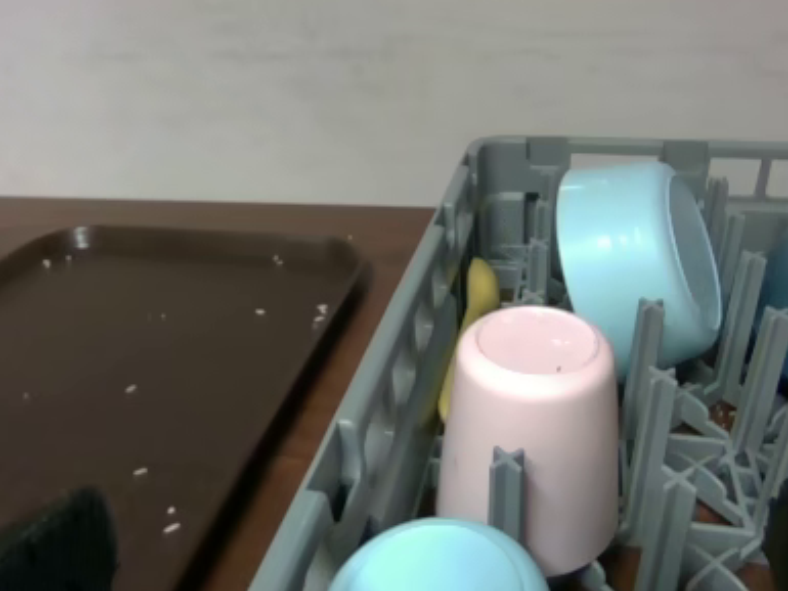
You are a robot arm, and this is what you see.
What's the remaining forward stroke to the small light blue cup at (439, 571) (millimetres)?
It's 47 mm.
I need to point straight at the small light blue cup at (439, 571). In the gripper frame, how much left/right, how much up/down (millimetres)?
Shift 3 mm to the right and 56 mm down.
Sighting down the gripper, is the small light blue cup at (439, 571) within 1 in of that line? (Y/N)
N.
